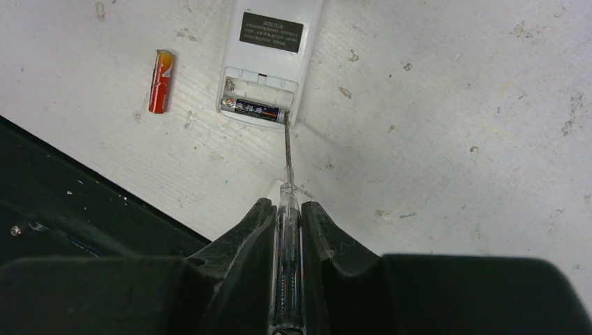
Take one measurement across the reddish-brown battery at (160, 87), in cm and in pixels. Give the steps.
Real size ≈ 4.2 cm
Edge pixels: (157, 113), (166, 51)
Size in the image = √((166 - 157)² + (113 - 51)²) = 63 px
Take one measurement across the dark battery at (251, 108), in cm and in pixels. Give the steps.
Real size ≈ 4.3 cm
Edge pixels: (221, 102), (283, 116)
Size in the image = √((283 - 221)² + (116 - 102)²) = 64 px
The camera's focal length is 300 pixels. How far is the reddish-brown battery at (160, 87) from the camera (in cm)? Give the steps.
Distance = focal length · real size / size in the image = 300 · 4.2 / 63 = 20.0 cm
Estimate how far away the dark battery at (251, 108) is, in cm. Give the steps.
Distance = focal length · real size / size in the image = 300 · 4.3 / 64 = 20.2 cm
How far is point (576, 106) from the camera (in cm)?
20.8
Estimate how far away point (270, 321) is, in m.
0.095
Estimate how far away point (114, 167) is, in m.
0.234
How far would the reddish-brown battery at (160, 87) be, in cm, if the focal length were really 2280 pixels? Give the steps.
Distance = focal length · real size / size in the image = 2280 · 4.2 / 63 = 152.0 cm
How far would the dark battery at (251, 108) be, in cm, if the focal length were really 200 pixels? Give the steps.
Distance = focal length · real size / size in the image = 200 · 4.3 / 64 = 13.4 cm
